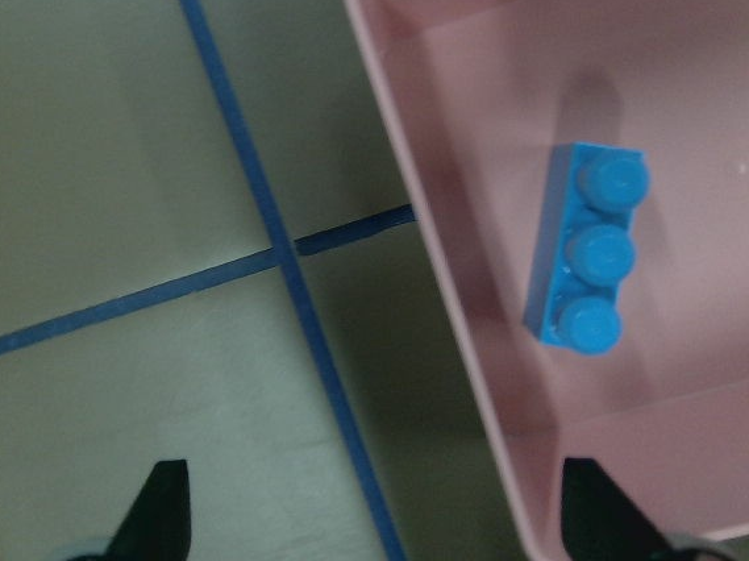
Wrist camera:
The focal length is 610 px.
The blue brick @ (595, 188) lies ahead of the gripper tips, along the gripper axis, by 13.0 centimeters.
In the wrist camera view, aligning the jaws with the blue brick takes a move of 11.0 centimeters to the right and 7.1 centimeters up.
